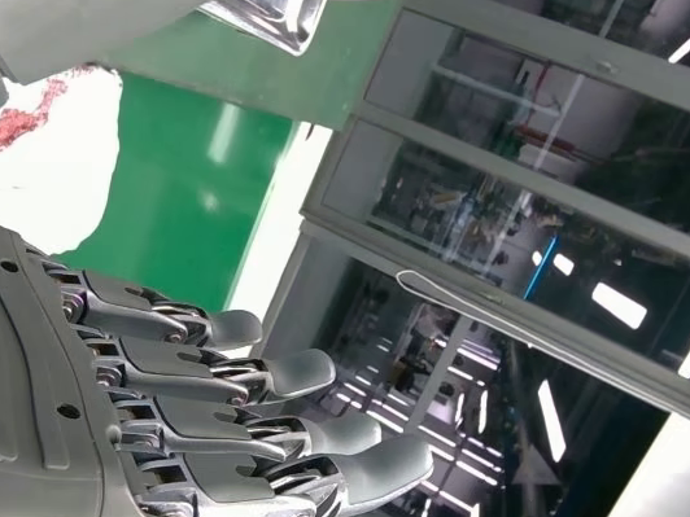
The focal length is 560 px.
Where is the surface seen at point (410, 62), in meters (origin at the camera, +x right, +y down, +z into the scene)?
(0.336, -1.020, 2.920)

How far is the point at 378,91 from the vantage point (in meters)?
2.93

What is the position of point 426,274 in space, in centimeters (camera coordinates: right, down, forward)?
(38.8, 7.4, 275.2)

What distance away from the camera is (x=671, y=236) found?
256.5cm

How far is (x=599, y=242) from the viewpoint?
2717 mm

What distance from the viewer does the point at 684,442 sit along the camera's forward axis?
2503 mm

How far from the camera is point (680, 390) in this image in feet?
8.30

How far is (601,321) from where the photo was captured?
8.942ft

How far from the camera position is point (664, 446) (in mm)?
2529

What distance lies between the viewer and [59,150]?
0.35m

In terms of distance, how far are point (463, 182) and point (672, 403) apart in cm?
135.2

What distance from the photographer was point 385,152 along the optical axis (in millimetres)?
2944

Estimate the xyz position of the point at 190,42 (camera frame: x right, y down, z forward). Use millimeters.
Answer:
(-126, -176, 444)
